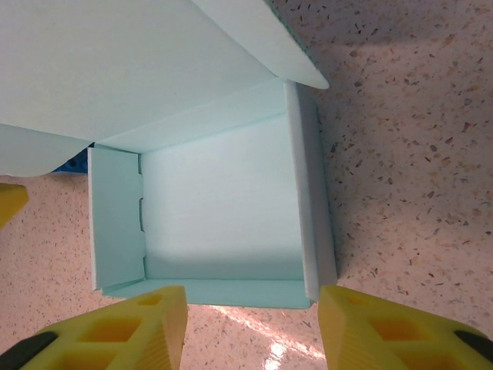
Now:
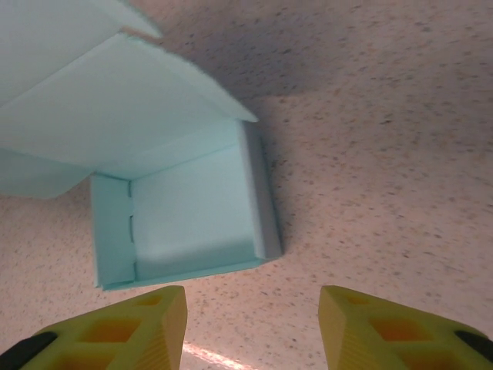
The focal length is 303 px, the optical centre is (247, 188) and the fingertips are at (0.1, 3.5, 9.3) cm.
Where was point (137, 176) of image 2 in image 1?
[150, 148]
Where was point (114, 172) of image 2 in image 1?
[119, 143]
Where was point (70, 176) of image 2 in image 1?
[62, 150]
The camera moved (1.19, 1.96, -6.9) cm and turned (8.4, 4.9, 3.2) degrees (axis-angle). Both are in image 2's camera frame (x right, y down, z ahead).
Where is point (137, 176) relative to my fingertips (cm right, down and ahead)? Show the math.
Match in image 1: (150, 148)
Lens distortion: small
Corrected for the turn = (150, 148) rotated by (-8.4, -4.9, -3.2) degrees = (120, 198)
Disparity in y = 198 - 176 = 22 px
Pixels from centre = 198 - 188 = 10 px
Depth = (focal length × move down - pixels from centre × move ahead) / disparity = (303 × 1.96 - 10 × (-6.9)) / 22 = (593.88 - (-69)) / 22 = 662.88 / 22 = 30.1 cm
Right of the camera = (x - centre x) × depth / focal length = (137 - 247) × 30.1 / 303 = -10.9 cm
Down from the camera = (y - centre y) × depth / focal length = (176 - 188) × 30.1 / 303 = -1.2 cm
From the fingertips = (right, down, depth) - fingertips = (-10.9, -1.2, 30.1) - (0.1, 3.5, 9.3) = (-11.0, -4.7, 20.8) cm
Between the fingers? no
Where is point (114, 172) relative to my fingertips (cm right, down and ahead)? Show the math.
Match in image 1: (119, 143)
Lens distortion: small
Corrected for the turn = (119, 143) rotated by (-8.4, -4.9, -3.2) degrees = (87, 195)
Disparity in x = 87 - 114 = -27 px
Pixels from centre = 87 - 247 = -160 px
Depth = (focal length × move right - pixels from centre × move ahead) / disparity = (303 × 1.19 - (-160) × (-6.9)) / (-27) = (360.57 - 1104) / (-27) = -743.43 / (-27) = 27.5 cm
Right of the camera = (x - centre x) × depth / focal length = (114 - 247) × 27.5 / 303 = -12.1 cm
Down from the camera = (y - centre y) × depth / focal length = (172 - 188) × 27.5 / 303 = -1.5 cm
From the fingertips = (right, down, depth) - fingertips = (-12.1, -1.5, 27.5) - (0.1, 3.5, 9.3) = (-12.2, -5.0, 18.2) cm
Between the fingers? no
